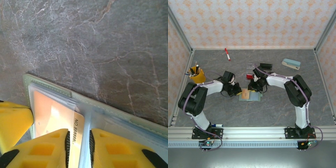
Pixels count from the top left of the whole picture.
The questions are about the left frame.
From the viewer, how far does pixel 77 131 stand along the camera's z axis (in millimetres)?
106

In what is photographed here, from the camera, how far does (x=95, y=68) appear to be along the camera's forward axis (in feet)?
0.28

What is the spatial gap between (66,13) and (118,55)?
4.1cm

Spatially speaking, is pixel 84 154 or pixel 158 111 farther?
pixel 84 154

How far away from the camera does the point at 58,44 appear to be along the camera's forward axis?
95mm

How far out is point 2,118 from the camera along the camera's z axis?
0.11 m

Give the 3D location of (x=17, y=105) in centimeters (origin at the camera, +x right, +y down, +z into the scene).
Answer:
(-6.8, 2.2, 13.8)

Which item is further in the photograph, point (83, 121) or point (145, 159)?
point (83, 121)

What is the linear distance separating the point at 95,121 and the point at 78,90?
0.082ft

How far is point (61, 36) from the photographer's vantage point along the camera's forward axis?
0.09 m

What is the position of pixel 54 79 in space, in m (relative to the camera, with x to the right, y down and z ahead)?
(-0.024, -0.004, 0.110)

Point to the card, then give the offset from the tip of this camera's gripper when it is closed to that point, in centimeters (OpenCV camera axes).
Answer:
[52, 112], offset (-2.5, -1.0, 2.4)

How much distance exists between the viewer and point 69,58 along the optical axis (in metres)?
0.09

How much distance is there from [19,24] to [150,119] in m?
0.12

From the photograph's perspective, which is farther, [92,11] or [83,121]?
[83,121]

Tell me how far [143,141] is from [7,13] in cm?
14.1

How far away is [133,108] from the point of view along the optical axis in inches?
3.17

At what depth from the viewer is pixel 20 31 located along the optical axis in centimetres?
11.3
